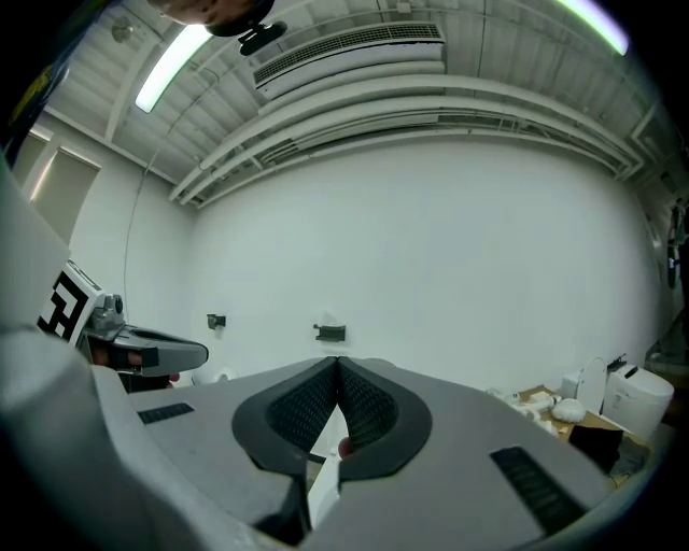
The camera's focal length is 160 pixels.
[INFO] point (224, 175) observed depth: 1680 mm
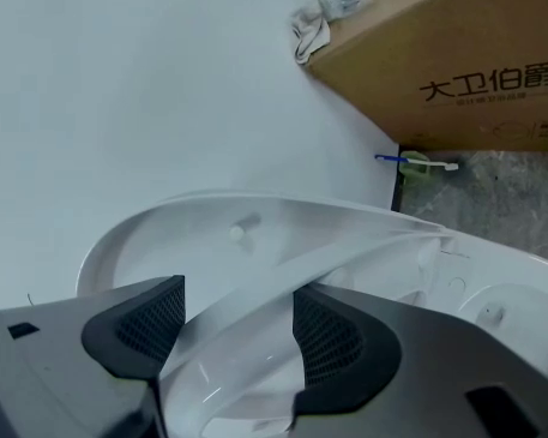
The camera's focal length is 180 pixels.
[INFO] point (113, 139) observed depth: 219 mm
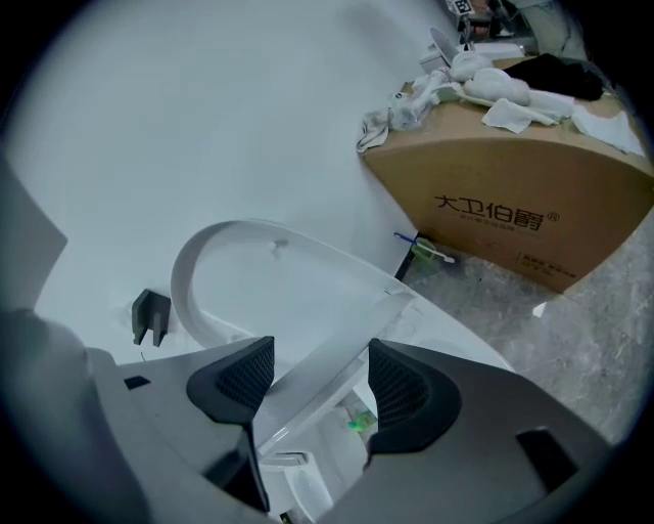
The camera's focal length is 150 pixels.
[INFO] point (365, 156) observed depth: 465 mm
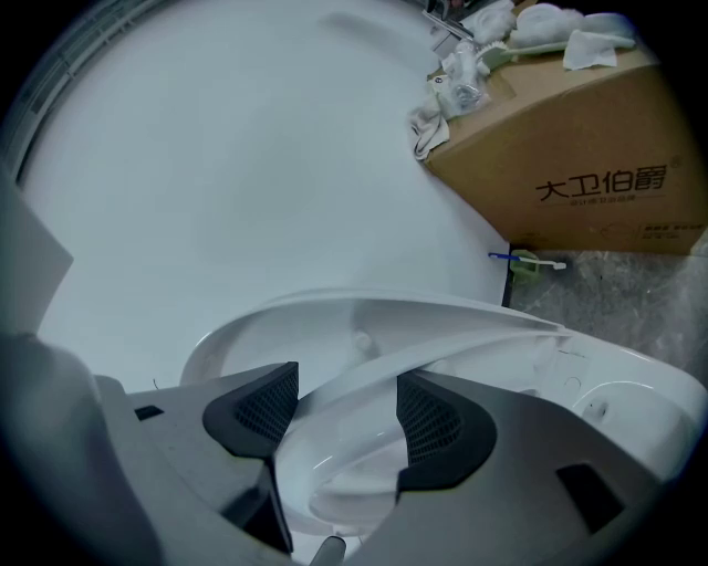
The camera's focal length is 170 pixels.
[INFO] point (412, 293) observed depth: 376 mm
